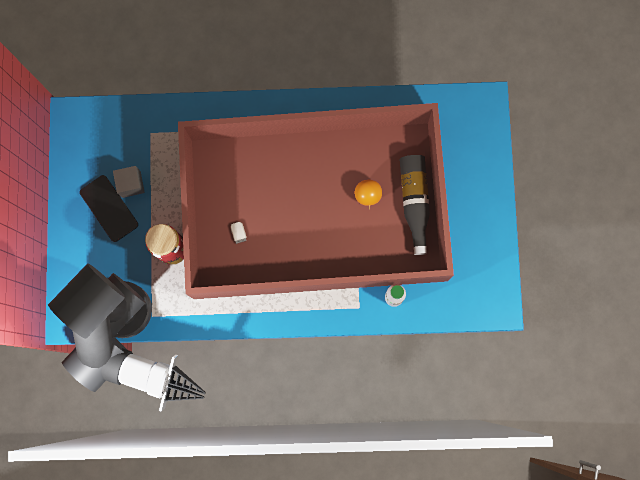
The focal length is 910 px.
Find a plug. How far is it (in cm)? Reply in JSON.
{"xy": [238, 232], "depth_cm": 215.2}
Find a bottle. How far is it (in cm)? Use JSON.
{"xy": [395, 295], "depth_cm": 201.0}
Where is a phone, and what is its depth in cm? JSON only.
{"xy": [108, 208], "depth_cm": 217.3}
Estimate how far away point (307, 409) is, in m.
2.979
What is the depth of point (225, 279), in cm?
214.3
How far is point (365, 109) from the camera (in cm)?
208.2
